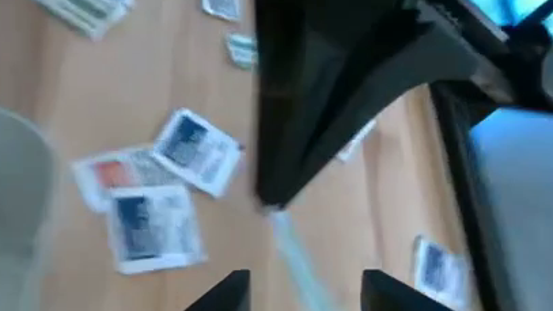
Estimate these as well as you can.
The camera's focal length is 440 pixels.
(1) How wide does the hand have to open to take the white packet at pixel x=197, y=151 (cm)? Answer in a sentence.
Solution: The real width of the white packet at pixel x=197, y=151 is roughly 5.1 centimetres.
(2) Estimate how far from the lens the white packet at pixel x=197, y=151 is. Report lengths in cm. Answer in a sentence.
Solution: By my estimate, the white packet at pixel x=197, y=151 is 28.3 centimetres from the camera.
